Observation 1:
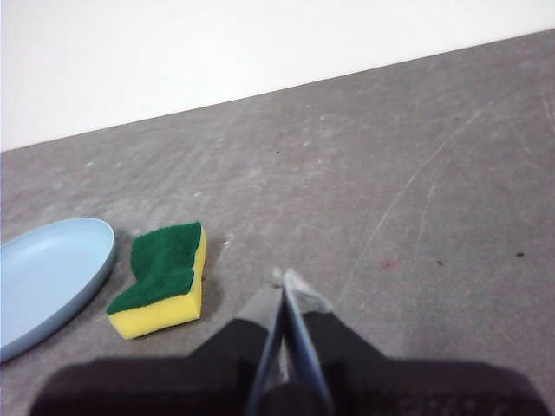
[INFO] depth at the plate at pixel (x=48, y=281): 404 millimeters
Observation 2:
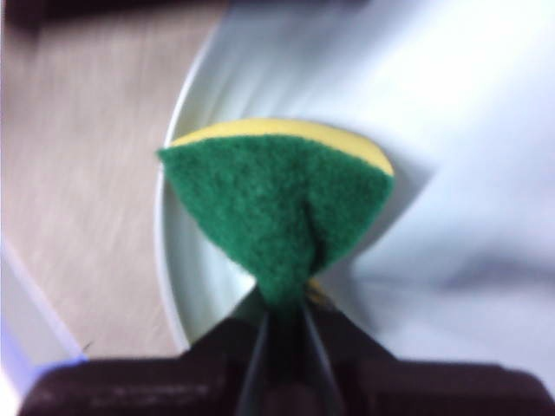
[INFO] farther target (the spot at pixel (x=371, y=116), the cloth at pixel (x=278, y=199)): the spot at pixel (x=371, y=116)
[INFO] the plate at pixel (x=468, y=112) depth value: 160 millimeters
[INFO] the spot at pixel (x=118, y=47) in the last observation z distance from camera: 266 millimeters
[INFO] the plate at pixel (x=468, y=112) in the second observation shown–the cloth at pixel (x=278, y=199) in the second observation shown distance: 93 millimeters
